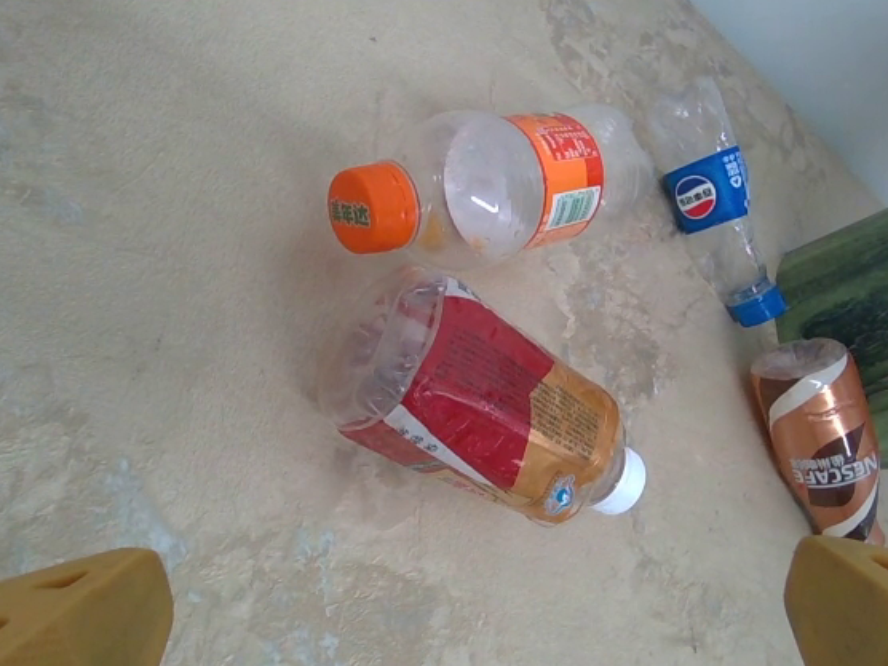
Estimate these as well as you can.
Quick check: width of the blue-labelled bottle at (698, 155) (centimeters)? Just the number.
4.4
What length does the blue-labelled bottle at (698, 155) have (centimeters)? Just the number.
15.6
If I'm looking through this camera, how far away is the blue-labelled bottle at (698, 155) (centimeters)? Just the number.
38.1
